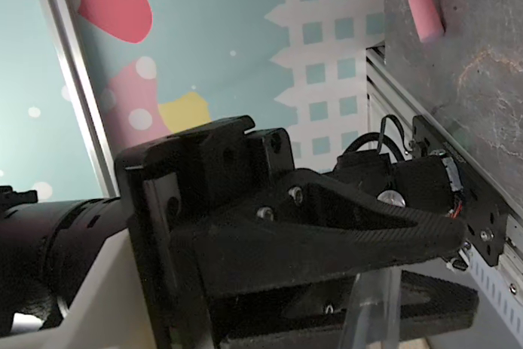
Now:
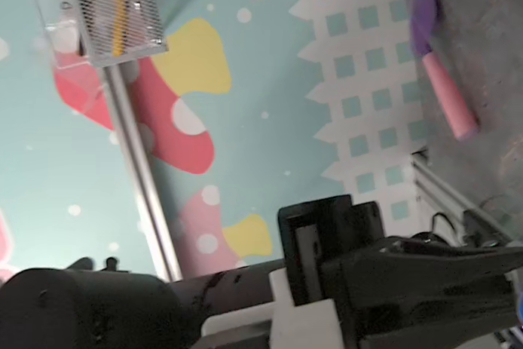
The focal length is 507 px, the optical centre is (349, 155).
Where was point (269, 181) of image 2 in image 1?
[212, 60]
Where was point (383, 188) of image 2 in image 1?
[333, 81]
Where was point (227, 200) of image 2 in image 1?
[165, 75]
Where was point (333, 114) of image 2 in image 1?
out of view
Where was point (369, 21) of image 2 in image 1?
out of view
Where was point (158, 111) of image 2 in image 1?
out of view
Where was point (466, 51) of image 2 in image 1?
out of view
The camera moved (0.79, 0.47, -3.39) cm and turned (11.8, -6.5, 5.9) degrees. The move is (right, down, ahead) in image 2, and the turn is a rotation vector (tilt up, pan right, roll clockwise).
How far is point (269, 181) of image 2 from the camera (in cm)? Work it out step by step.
Same point in image 1: (212, 60)
Lens distortion: small, but non-square pixels can throw off triangulation
Depth by eye: about 79.9 cm
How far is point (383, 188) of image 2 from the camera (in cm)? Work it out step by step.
Same point in image 1: (333, 81)
Lens distortion: small, but non-square pixels can throw off triangulation
Depth by eye: about 84.4 cm
